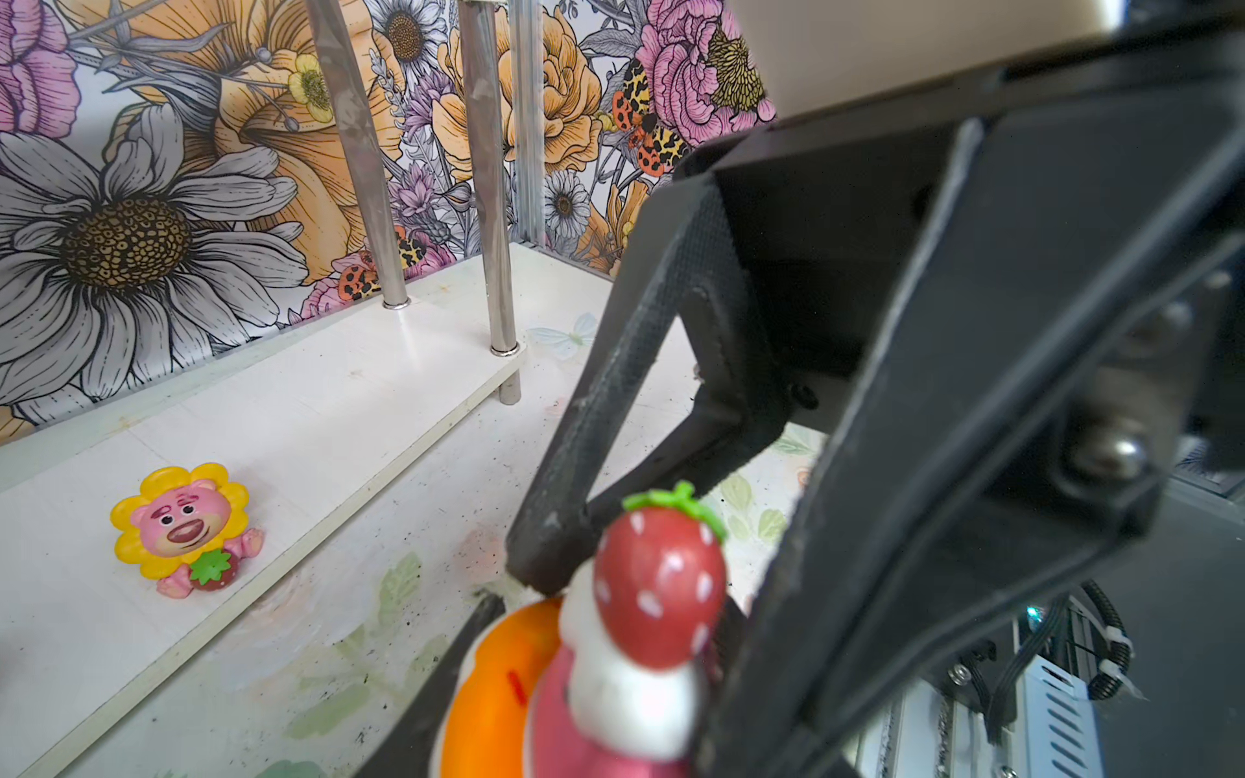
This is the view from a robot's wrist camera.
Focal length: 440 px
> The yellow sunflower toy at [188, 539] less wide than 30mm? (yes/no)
No
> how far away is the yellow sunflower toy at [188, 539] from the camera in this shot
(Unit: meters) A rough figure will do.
0.24m
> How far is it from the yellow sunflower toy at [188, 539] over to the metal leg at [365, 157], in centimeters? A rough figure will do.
34cm
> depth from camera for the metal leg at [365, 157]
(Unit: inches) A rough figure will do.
17in
